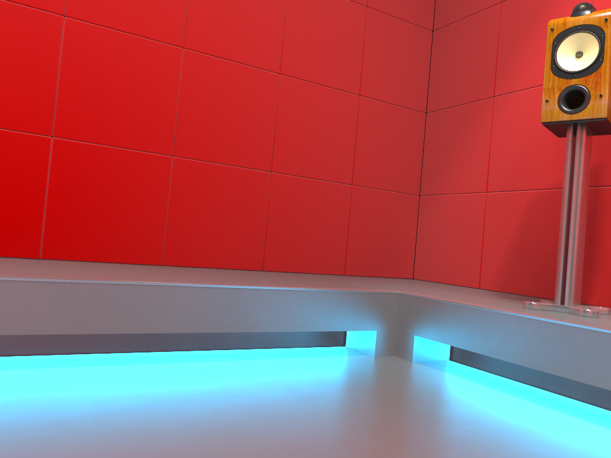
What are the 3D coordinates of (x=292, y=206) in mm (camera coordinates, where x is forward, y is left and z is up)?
(2726, 69, 115)

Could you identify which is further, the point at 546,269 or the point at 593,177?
the point at 546,269

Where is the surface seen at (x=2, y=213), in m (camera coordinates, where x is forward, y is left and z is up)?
(2.07, 1.19, 0.06)

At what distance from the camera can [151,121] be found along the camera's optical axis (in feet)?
7.72

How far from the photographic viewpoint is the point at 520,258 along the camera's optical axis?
8.29 ft

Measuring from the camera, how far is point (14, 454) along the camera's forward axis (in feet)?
3.00

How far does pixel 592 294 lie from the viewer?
2.21 meters

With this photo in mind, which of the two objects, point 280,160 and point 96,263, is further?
point 280,160

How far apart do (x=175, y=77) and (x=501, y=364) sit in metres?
1.82

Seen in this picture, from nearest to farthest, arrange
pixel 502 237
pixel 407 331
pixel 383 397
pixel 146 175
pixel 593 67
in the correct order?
pixel 383 397
pixel 593 67
pixel 407 331
pixel 146 175
pixel 502 237

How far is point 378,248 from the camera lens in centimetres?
302

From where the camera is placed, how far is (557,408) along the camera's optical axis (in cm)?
151

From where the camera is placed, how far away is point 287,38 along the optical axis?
269 cm

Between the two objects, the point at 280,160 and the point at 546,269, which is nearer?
the point at 546,269

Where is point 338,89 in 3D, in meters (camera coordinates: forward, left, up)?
(2.86, -0.18, 0.75)

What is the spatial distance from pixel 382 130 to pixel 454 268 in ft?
2.87

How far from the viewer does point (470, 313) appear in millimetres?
1754

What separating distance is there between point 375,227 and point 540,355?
155 cm

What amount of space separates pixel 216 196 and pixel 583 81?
1581mm

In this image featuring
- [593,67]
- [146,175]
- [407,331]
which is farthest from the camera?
[146,175]

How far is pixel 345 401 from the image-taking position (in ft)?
4.58

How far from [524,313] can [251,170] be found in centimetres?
147

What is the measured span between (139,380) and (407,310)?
103 centimetres
